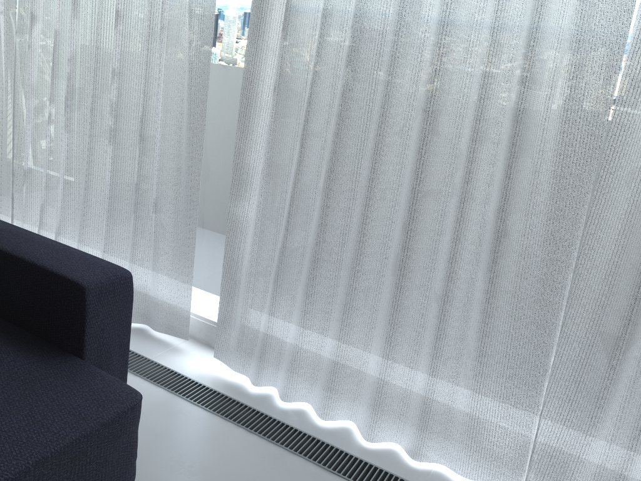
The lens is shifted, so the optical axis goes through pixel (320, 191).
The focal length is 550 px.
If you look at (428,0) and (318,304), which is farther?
(318,304)

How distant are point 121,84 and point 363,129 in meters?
1.05

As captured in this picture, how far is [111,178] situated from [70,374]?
102cm

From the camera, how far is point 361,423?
1.80m

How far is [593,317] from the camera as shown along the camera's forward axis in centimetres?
146

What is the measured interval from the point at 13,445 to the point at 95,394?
223 mm

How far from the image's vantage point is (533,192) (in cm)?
149

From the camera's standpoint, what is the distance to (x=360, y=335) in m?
1.78

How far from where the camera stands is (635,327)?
1363 millimetres

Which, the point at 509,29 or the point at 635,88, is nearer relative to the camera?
the point at 635,88

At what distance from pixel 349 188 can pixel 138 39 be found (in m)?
1.08

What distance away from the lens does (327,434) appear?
1787 millimetres

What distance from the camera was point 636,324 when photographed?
1361mm

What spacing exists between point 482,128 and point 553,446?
900 millimetres

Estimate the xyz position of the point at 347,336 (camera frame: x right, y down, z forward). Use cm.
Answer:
(9, 47, 177)

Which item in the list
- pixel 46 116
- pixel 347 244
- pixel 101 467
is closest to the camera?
pixel 101 467

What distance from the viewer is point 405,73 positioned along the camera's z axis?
5.30 ft

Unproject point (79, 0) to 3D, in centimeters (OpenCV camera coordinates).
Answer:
(-97, -77, 222)

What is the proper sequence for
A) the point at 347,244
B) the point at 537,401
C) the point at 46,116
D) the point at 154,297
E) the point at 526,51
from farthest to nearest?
1. the point at 46,116
2. the point at 154,297
3. the point at 347,244
4. the point at 537,401
5. the point at 526,51

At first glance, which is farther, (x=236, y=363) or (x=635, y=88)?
(x=236, y=363)

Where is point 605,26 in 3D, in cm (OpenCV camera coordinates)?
(70, -40, 136)

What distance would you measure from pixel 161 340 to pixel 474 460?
126 cm

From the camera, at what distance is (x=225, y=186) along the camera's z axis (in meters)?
2.15
